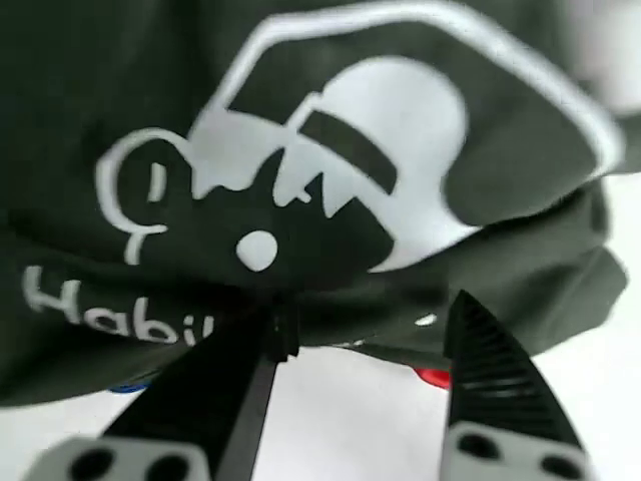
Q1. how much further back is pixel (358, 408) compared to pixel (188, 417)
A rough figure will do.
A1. 0.10 meters

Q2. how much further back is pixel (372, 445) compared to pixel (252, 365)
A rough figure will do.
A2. 0.09 meters

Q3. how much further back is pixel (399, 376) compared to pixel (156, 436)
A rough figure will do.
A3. 0.10 meters

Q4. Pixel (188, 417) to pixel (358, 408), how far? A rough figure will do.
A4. 0.12 meters

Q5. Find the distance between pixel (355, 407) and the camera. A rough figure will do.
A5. 0.20 meters

